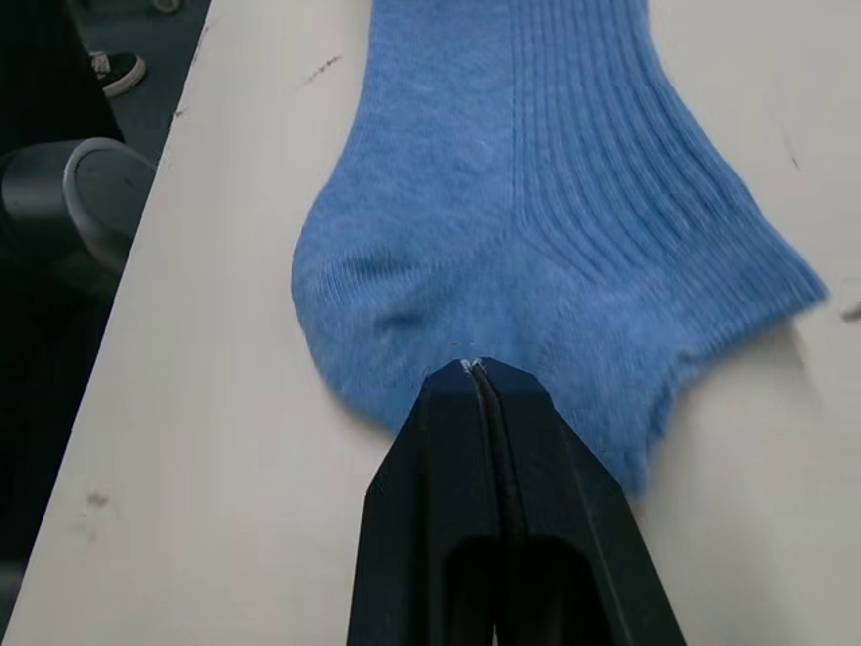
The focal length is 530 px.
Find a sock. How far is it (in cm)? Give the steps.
Position in the image: (530, 209)
Opposite edges: (336, 170), (823, 290)
Span in pixels = sqrt((823 - 336)^2 + (290 - 170)^2) = 502 px
Real span: about 10.9 cm
Depth = focal length * real span / span in pixels = 530 * 10.9 / 502 = 11.5 cm
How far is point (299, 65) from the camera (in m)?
0.160
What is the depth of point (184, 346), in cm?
11.6
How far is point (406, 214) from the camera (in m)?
0.121
